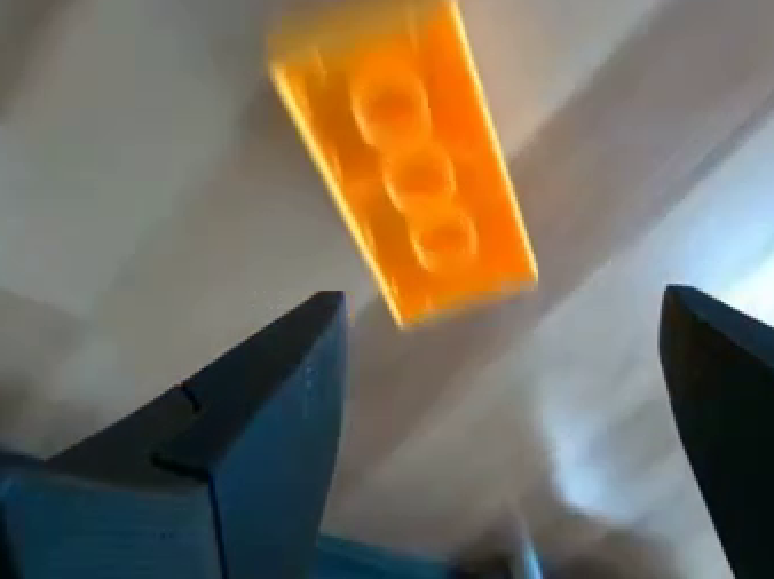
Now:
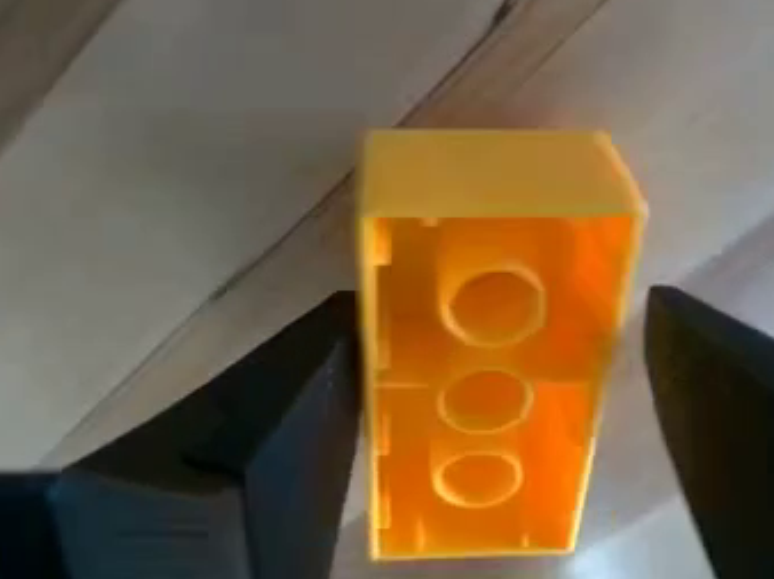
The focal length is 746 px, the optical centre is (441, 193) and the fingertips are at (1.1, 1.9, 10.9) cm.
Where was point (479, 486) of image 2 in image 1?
[449, 250]
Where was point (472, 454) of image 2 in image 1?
[433, 227]
